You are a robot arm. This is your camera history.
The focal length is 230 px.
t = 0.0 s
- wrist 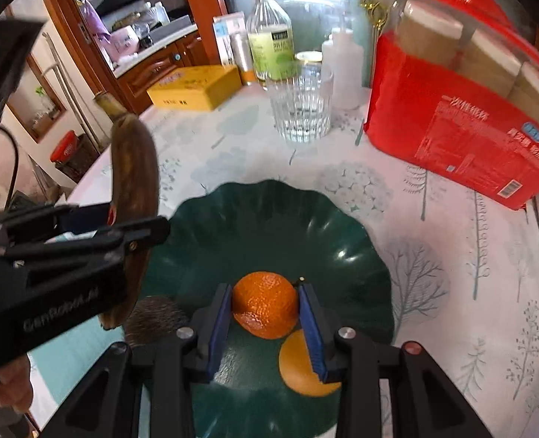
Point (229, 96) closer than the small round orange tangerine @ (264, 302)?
no
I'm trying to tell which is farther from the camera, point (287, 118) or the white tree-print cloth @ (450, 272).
point (287, 118)
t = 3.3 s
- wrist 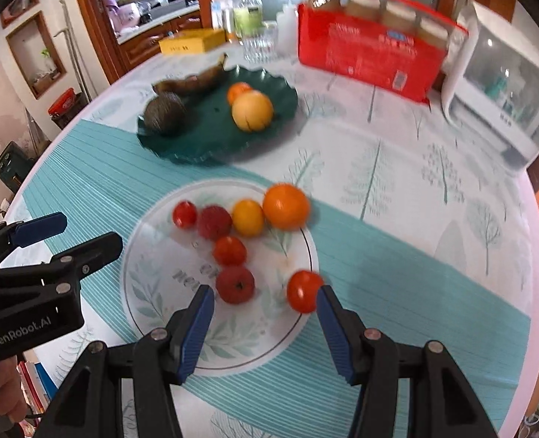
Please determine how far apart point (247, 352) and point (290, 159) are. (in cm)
21.3 cm
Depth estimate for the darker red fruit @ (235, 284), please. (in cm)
17.2 cm
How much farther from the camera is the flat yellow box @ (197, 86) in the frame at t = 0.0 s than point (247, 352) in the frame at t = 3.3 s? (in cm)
15.8 cm
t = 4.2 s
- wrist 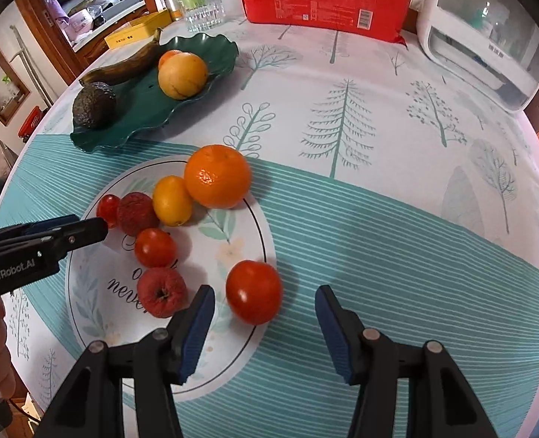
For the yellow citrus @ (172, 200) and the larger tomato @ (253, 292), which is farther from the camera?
the yellow citrus
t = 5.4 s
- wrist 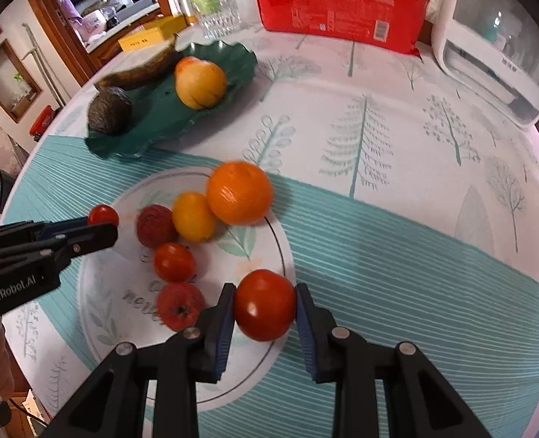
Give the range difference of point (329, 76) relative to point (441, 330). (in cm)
11.7 cm
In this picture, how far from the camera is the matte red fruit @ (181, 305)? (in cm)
11.9 cm
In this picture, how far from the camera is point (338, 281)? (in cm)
14.3 cm
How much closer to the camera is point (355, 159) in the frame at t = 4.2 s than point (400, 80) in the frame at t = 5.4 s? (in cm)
5.9 cm
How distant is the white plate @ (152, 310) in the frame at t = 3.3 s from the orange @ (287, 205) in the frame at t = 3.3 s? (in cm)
16.0 cm
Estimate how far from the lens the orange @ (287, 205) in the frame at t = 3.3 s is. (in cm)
19.5 cm
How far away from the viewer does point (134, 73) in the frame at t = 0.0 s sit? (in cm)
86.8 cm
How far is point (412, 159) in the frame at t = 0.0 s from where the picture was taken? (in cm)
23.4 cm
